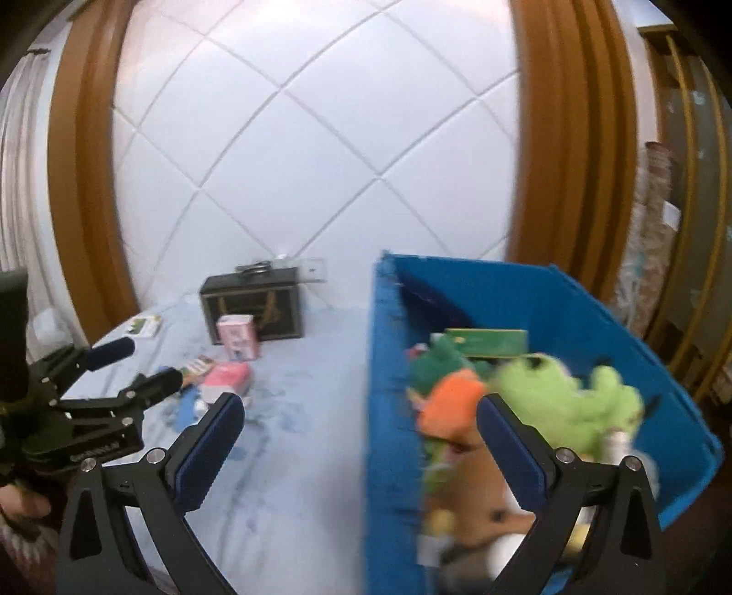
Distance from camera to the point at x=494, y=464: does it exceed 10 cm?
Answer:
Yes.
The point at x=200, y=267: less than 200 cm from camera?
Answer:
Yes.
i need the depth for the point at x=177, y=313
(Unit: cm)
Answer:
90.8 cm.
